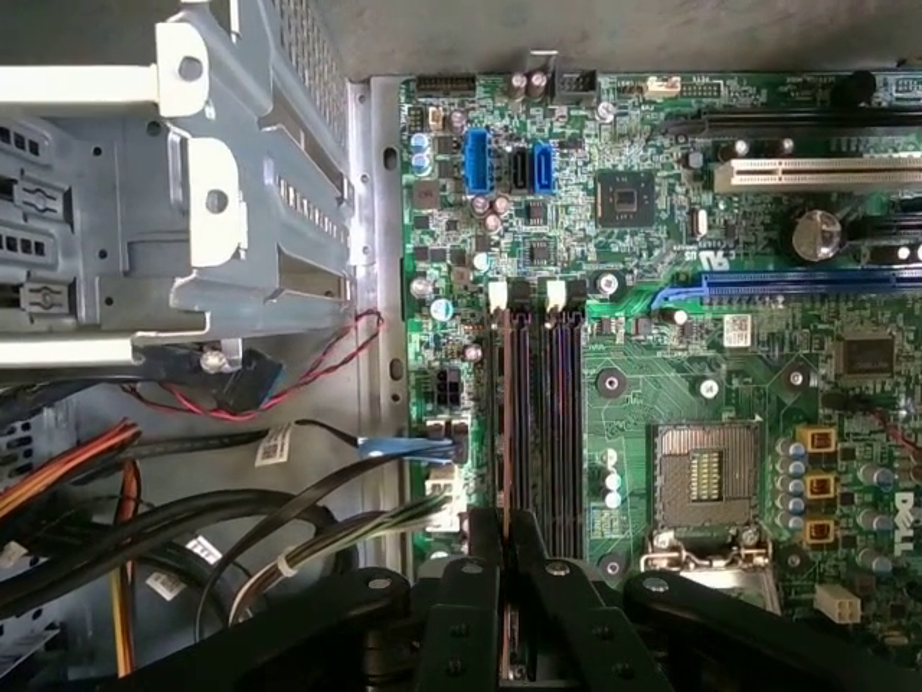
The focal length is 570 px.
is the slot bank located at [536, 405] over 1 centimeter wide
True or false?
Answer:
true
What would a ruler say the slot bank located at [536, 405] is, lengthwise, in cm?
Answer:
8.7 centimeters
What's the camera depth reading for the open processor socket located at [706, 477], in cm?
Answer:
22.8 centimeters
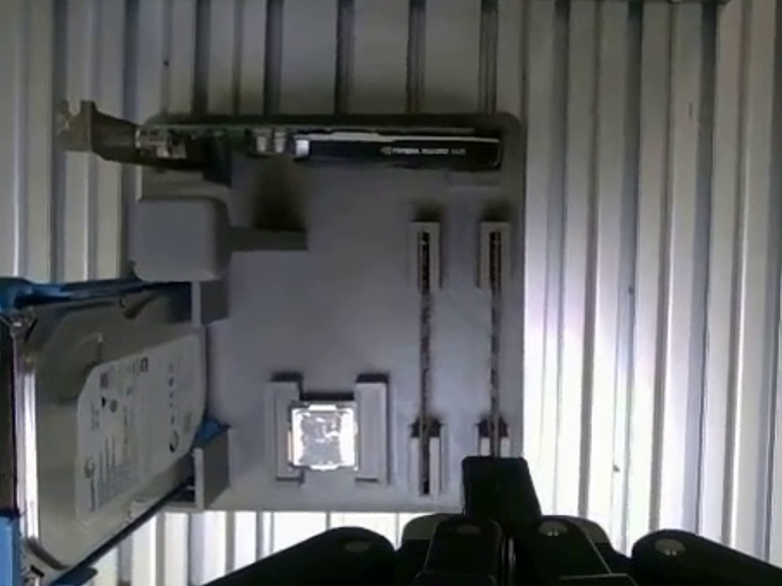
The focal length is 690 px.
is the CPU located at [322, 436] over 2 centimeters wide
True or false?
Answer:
true
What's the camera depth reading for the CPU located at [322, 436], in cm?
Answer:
35.9 centimeters
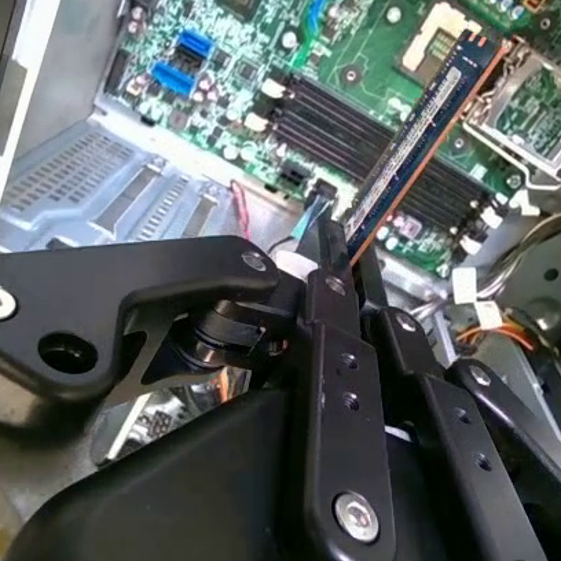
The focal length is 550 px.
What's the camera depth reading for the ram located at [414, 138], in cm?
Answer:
13.4 centimeters
